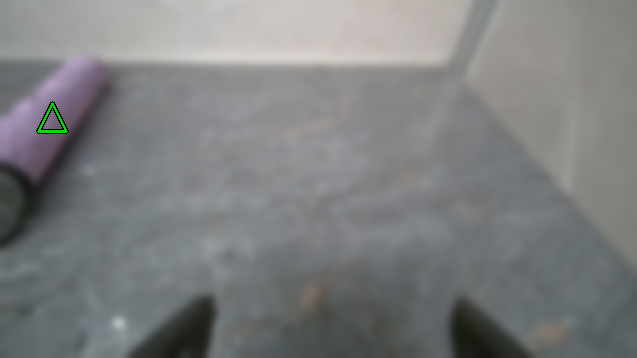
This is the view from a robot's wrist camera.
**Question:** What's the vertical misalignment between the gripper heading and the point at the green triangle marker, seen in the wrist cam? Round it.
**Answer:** 3cm up

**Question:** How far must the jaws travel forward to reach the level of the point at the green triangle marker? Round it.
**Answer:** 16cm

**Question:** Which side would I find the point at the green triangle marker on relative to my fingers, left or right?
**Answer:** left

